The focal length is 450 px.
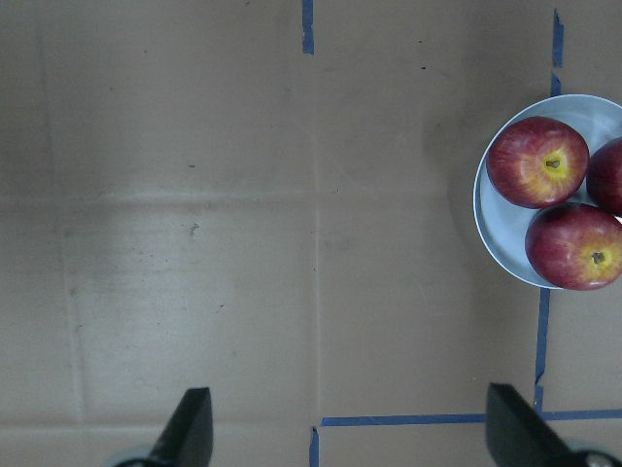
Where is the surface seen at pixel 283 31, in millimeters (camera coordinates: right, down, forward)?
(-31, -183, 415)

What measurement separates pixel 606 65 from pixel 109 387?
582mm

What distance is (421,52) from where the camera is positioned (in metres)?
0.419

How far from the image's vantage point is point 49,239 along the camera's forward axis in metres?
0.437

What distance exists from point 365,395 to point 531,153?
282 mm

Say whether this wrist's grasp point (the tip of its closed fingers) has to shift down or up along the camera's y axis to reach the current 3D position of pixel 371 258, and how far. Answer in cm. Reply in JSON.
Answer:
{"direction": "up", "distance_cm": 3.2}

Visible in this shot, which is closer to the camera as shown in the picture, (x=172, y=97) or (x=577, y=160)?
(x=577, y=160)

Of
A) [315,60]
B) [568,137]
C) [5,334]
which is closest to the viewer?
[568,137]

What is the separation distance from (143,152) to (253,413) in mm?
284

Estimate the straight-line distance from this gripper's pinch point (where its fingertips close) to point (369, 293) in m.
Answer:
0.293

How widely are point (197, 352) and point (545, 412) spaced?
14.48 inches

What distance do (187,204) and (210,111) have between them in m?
0.092

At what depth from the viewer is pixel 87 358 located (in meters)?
0.454

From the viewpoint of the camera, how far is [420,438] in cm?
47.2

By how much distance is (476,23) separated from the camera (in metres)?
0.416

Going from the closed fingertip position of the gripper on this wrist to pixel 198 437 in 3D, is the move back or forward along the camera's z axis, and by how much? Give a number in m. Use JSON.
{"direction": "back", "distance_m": 0.031}

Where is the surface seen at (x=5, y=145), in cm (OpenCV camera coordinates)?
(-29.6, -8.1, 42.4)

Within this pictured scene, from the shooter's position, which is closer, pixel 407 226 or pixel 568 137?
pixel 568 137

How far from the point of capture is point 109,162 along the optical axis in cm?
42.8

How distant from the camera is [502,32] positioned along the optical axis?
0.417m

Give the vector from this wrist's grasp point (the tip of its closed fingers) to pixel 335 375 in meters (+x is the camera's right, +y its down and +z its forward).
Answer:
(0.009, 0.088, 0.301)

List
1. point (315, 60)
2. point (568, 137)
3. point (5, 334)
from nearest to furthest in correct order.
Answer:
point (568, 137) < point (315, 60) < point (5, 334)

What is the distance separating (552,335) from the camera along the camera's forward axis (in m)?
0.459

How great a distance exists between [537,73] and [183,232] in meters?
0.371

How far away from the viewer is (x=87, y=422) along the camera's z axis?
46.3cm

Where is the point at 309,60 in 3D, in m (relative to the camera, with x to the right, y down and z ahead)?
(-0.007, -0.158, 0.418)

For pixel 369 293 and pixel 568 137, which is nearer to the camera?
pixel 568 137
